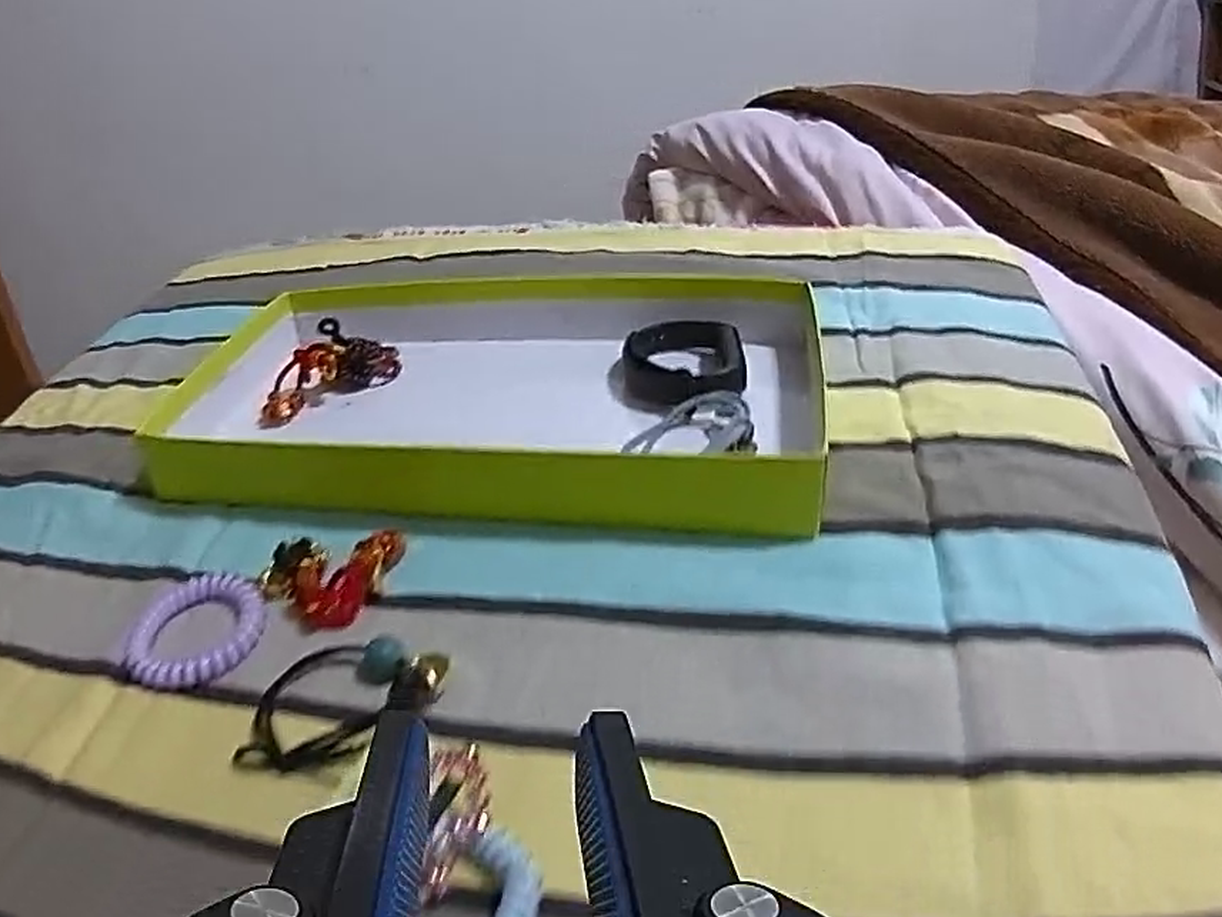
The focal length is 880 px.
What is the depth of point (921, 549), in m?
0.278
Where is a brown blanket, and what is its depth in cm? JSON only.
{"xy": [1147, 209], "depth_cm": 53.2}
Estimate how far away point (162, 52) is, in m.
1.184
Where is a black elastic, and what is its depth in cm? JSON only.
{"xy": [727, 357], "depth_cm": 36.4}
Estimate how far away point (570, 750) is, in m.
0.240
